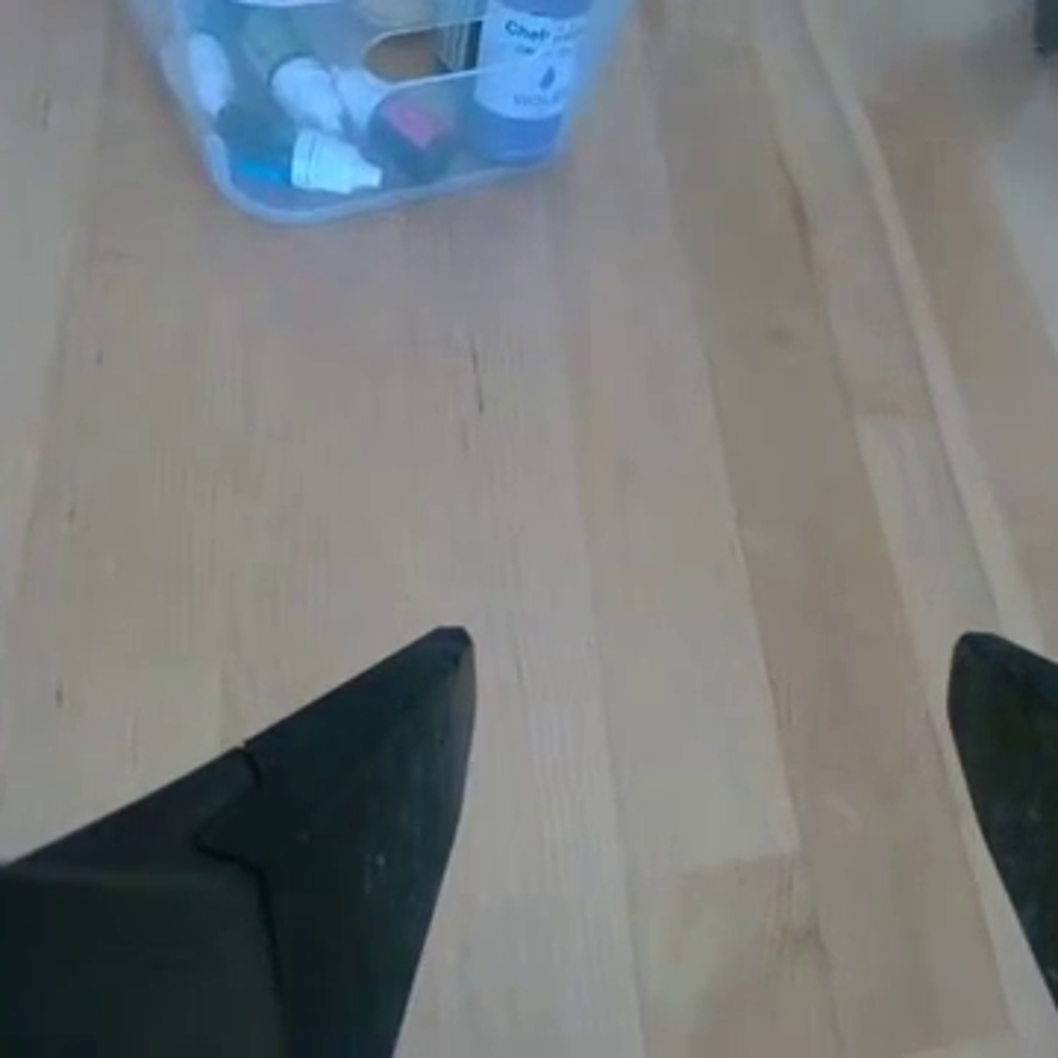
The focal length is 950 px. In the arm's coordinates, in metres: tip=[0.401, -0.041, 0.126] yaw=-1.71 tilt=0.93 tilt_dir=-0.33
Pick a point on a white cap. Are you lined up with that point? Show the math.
White cap: pixel (336, 171)
Spot straight below the gripper: (525, 903)
Offset right in the picture ≈ -0.074 m
Offset up in the picture ≈ 0.201 m
Picture right, in the arm's axes = (cos(yaw), sin(yaw)) = (cos(-1.71), sin(-1.71)) = (-0.139, -0.990)
Picture up, in the arm's axes = (-sin(yaw), cos(yaw)) = (0.990, -0.139)
Move = offset right · picture right + offset up · picture up = -0.074 · (-0.139, -0.990) + 0.201 · (0.990, -0.139) = (0.209, 0.045) m
Target = tip + move = (0.401, -0.041) + (0.209, 0.045) = (0.610, 0.004) m
Distance to move = √(0.209² + 0.045²) = 0.214 m
Lined up (within 0.02 m)? 0.214 ≥ 0.02, so no
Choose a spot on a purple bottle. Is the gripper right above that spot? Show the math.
Purple bottle: pixel (524, 89)
Spot straight below the gripper: (525, 903)
Offset right in the picture ≈ -0.021 m
Offset up in the picture ≈ 0.222 m
Picture right, in the arm's axes = (cos(yaw), sin(yaw)) = (cos(-1.71), sin(-1.71)) = (-0.139, -0.990)
Picture up, in the arm's axes = (-sin(yaw), cos(yaw)) = (0.990, -0.139)
Move = offset right · picture right + offset up · picture up = -0.021 · (-0.139, -0.990) + 0.222 · (0.990, -0.139) = (0.223, -0.010) m
Target = tip + move = (0.401, -0.041) + (0.223, -0.010) = (0.624, -0.051) m
Distance to move = √(0.223² + (-0.010)²) = 0.223 m
Lined up (within 0.02 m)? 0.223 ≥ 0.02, so no
